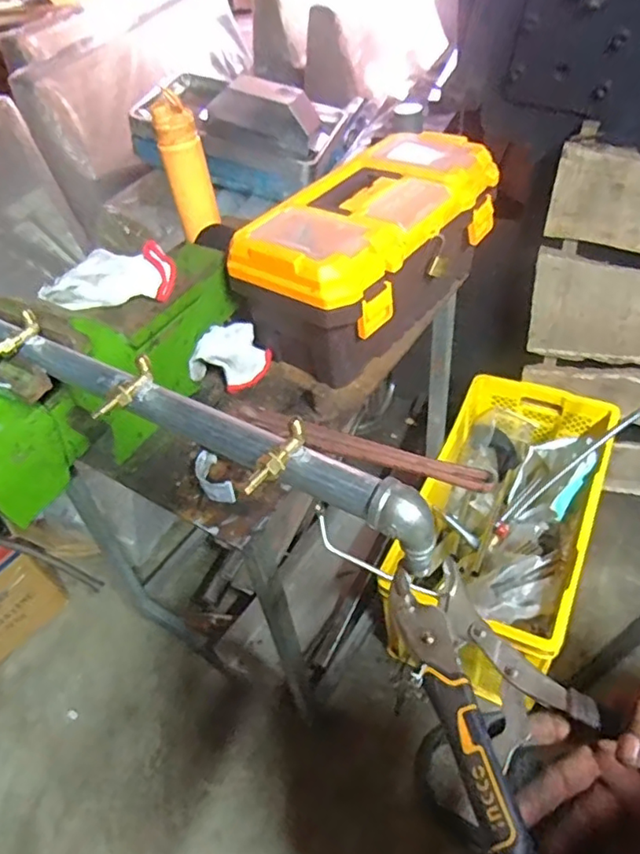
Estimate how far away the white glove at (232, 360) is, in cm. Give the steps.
Edges: (188, 361), (271, 361)
Actual size: about 12.1 cm
Size in the image = 271 - 188 = 83 px
Focal length: about 590 px
Depth = focal length * actual size / size in the image = 590 * 12.1 / 83 = 86.0 cm
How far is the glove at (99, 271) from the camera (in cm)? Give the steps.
Edges: (40, 288), (176, 274)
Actual size: about 17.5 cm
Size in the image = sqrt((176 - 40)^2 + (288 - 274)^2) = 137 px
Depth = focal length * actual size / size in the image = 590 * 17.5 / 137 = 75.4 cm
